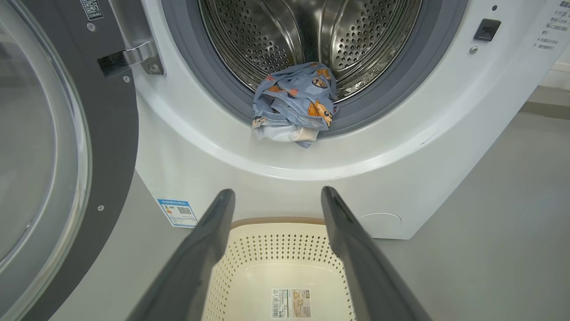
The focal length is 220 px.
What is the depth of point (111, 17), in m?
0.196
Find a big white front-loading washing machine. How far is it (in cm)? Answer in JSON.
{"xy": [440, 63], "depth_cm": 25.2}
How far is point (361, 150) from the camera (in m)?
0.341
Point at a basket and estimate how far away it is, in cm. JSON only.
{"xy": [278, 279], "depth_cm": 44.4}
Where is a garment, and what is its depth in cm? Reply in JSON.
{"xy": [295, 94], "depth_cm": 32.8}
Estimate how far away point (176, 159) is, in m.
0.352
